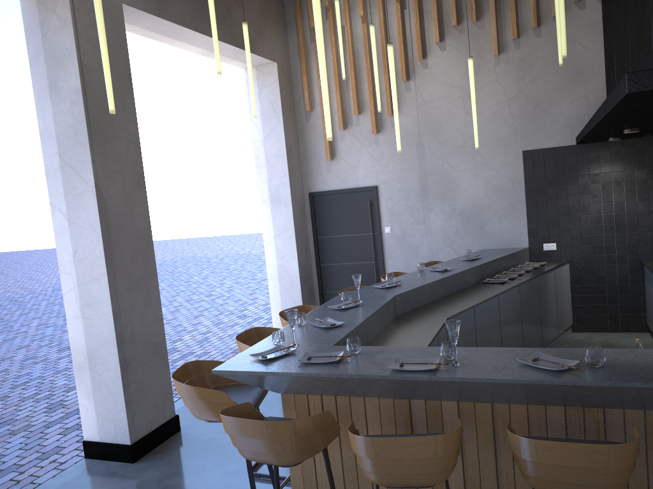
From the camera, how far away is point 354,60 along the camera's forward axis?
7.60 meters

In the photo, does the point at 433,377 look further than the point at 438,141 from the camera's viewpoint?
No

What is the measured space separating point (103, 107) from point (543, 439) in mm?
3964

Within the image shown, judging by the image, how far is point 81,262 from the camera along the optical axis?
457cm

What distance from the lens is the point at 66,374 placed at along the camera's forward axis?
25.0 ft

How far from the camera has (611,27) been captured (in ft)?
17.2

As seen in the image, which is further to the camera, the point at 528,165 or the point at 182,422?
the point at 528,165

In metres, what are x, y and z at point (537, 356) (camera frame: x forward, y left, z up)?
(2.85, -1.06, -0.57)

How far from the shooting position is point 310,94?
7880 mm

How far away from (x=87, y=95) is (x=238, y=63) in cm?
327

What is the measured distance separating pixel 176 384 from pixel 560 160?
543 centimetres

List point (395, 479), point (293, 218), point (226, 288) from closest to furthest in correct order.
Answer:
point (395, 479) → point (293, 218) → point (226, 288)

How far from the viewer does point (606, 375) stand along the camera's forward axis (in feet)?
8.32

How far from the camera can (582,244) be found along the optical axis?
6.86 m

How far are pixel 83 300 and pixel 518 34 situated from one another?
569 centimetres

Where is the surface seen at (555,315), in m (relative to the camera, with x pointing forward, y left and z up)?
(6.54, -2.64, -0.82)

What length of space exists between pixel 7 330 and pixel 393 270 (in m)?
8.17

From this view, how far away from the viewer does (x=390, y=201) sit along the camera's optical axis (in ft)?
25.2

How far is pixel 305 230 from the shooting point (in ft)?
26.5

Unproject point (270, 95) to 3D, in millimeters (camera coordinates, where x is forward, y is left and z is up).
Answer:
(7651, 764, 2015)

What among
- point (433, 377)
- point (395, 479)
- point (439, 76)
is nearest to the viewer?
point (395, 479)

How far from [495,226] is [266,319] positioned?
14.3 ft

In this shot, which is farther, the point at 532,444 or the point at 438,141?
the point at 438,141
